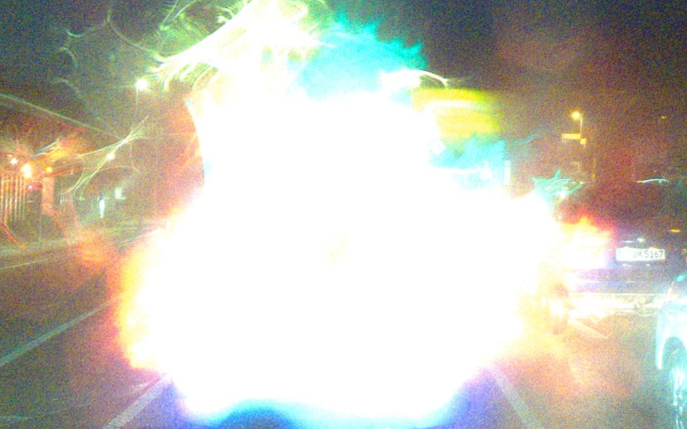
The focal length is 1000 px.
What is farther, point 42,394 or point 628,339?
point 628,339

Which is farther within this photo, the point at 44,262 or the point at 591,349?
the point at 44,262

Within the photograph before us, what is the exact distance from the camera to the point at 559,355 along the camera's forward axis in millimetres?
10230

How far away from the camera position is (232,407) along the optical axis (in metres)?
5.50

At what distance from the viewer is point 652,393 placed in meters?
7.90

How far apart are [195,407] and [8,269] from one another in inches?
663

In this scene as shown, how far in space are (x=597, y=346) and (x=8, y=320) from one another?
7.17 metres

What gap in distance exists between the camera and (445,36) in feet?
161

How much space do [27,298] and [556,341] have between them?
8.35 metres

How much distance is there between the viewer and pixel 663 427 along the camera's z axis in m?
6.51

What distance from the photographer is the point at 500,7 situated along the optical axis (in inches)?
1913

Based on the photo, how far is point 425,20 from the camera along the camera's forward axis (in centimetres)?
4902

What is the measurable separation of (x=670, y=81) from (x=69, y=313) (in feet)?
99.7

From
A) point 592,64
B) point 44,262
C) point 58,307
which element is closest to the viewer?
point 58,307

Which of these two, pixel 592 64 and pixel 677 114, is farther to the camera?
pixel 592 64

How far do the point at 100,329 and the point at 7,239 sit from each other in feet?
64.0

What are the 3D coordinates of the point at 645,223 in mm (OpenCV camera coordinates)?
(3227, 89, 10504)

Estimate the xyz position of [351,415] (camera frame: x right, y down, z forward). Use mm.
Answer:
(42, 1022, 5345)

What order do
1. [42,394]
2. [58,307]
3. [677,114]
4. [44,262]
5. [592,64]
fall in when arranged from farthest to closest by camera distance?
[592,64], [677,114], [44,262], [58,307], [42,394]

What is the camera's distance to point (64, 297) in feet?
50.3

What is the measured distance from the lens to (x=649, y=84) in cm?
3714

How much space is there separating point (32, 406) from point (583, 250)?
5.90m

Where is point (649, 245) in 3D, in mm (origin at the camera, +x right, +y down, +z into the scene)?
(3266, 310, 10500)
